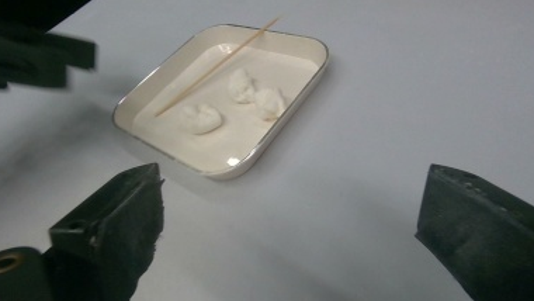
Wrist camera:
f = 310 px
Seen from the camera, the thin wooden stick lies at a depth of 0.289 m.
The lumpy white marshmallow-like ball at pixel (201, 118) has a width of 0.025 m.
